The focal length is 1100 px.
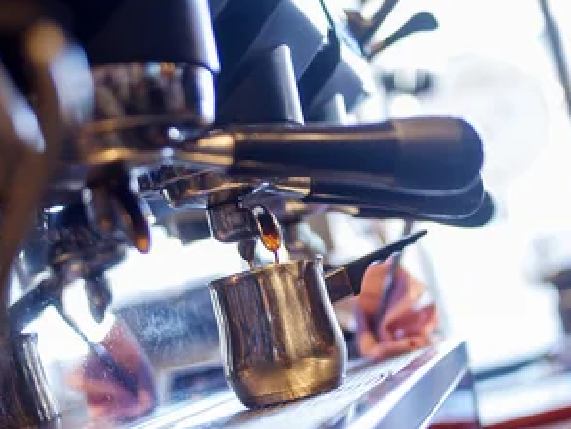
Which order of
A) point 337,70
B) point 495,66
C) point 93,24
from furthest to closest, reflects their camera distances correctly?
point 495,66
point 337,70
point 93,24

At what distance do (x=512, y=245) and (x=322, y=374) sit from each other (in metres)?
2.32

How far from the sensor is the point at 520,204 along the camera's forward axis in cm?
302

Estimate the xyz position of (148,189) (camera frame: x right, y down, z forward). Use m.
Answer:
(-0.09, -0.02, 0.73)

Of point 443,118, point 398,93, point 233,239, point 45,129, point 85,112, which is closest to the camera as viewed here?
point 45,129

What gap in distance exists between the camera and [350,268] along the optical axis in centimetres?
93

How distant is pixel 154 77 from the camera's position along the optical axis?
502 millimetres

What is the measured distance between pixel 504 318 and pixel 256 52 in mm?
2377

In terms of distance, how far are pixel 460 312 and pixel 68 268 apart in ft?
8.07

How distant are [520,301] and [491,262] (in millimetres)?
131

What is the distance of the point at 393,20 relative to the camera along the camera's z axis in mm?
3140

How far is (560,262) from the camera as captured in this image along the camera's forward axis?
9.62ft

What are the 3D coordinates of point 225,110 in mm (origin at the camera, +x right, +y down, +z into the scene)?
(-43, -74, 785)

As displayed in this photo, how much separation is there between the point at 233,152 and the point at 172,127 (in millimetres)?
69

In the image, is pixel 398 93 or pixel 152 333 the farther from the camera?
pixel 398 93

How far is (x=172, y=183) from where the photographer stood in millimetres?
727

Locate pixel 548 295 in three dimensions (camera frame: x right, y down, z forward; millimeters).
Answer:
(708, 217, 2957)

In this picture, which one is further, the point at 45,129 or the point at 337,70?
the point at 337,70

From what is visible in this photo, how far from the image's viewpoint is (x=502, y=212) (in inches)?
118

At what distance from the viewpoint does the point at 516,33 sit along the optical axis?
3.01 m

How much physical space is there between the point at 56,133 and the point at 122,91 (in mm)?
131

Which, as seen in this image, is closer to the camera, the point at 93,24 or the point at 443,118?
the point at 93,24

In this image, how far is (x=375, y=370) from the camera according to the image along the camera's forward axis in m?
0.97
